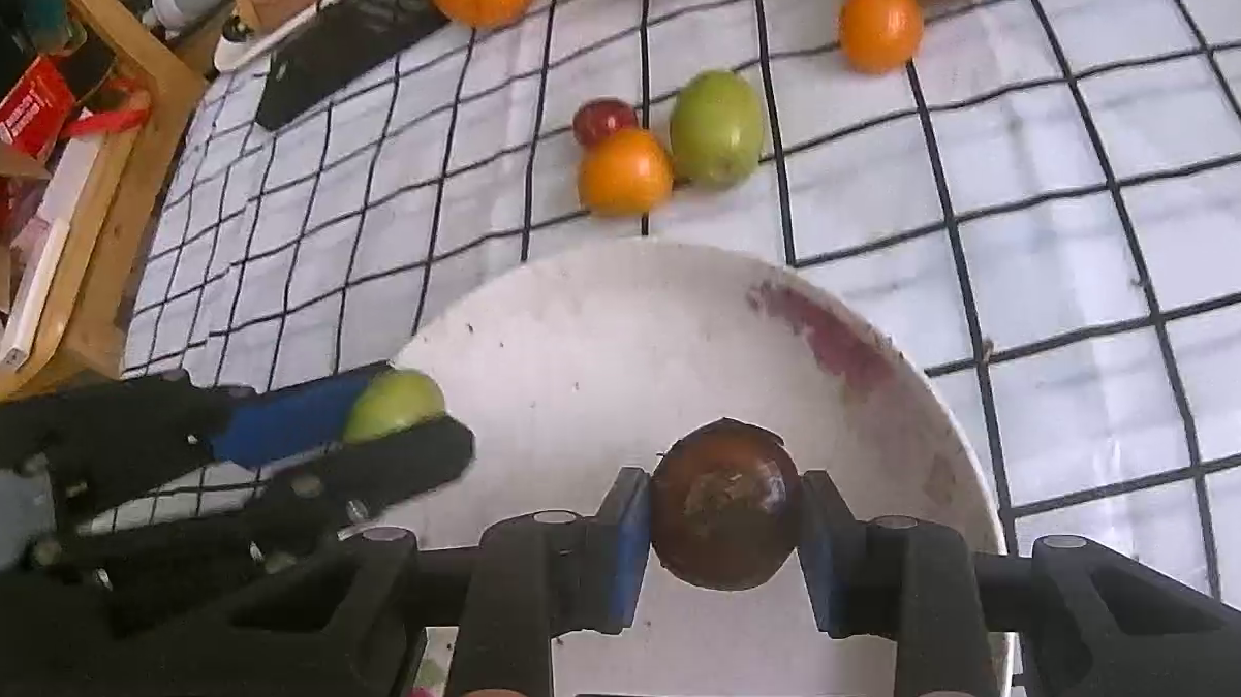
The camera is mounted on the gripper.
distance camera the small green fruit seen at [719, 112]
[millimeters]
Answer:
About 222 mm.
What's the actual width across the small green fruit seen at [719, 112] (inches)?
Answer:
Probably around 1.1 in.
